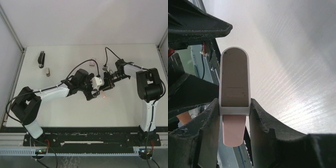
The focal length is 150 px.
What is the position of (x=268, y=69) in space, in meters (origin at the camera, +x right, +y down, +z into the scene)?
(0.024, -0.022, 0.227)

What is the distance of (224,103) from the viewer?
0.122 meters

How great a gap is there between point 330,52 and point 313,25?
0.031 meters

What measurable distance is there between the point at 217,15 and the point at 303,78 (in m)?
0.315

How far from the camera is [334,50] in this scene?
0.135 meters

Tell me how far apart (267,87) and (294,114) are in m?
0.062

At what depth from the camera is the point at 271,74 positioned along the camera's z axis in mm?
224

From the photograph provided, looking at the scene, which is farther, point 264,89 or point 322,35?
point 264,89

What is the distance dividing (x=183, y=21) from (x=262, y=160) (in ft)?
0.368

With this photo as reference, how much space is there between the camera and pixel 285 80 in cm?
19.8

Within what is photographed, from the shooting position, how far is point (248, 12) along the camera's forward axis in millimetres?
246

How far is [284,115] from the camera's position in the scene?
0.214 meters

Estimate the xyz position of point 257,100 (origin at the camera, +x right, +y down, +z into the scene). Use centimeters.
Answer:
(0.8, 3.0, 27.7)

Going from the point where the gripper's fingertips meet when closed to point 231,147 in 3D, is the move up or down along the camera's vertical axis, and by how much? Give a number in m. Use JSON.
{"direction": "down", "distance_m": 0.190}

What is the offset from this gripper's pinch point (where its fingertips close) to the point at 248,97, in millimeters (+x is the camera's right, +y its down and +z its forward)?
(14, -6, -20)

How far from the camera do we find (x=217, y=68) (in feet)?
1.565

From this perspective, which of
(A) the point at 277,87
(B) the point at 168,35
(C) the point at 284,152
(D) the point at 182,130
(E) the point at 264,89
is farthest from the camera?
(E) the point at 264,89

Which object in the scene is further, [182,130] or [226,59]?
[226,59]

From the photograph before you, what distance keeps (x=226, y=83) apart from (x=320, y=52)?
0.092 metres

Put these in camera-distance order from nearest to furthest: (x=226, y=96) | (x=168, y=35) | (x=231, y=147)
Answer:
(x=168, y=35), (x=226, y=96), (x=231, y=147)

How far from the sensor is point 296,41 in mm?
170

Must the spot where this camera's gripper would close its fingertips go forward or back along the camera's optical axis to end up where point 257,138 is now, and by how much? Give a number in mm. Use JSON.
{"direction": "back", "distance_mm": 71}

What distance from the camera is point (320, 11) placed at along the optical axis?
0.139 m

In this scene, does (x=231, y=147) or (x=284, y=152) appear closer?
(x=284, y=152)

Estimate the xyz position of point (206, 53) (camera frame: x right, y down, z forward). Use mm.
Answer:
(-166, -109, 526)

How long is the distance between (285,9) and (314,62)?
0.071 meters

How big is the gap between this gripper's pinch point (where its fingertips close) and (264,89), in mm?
107
